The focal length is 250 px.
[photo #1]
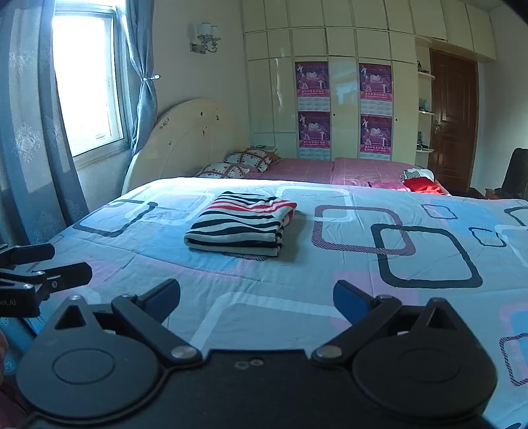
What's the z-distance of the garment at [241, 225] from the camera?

roughly 55 cm

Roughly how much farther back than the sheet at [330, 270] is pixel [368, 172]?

roughly 134 cm

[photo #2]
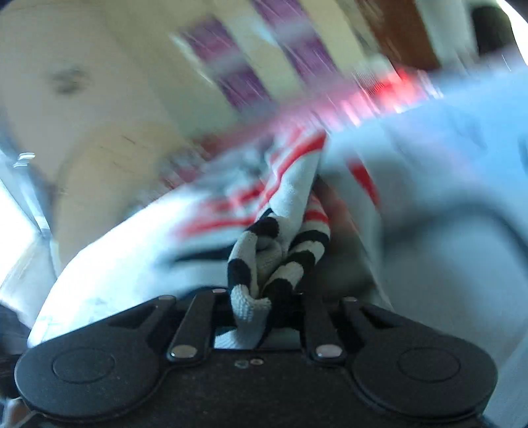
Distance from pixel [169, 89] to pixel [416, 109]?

roughly 259 cm

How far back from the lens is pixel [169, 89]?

roughly 222 cm

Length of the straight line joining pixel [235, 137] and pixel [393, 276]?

roughly 186 cm

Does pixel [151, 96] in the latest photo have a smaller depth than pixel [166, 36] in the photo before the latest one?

no

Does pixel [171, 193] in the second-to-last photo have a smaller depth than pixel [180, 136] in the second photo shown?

yes

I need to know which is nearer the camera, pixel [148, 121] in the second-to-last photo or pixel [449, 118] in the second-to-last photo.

pixel [148, 121] in the second-to-last photo

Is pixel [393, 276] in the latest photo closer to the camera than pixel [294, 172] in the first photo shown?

yes

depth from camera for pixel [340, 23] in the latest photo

roughly 169 cm

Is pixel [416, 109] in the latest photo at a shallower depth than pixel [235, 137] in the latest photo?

yes

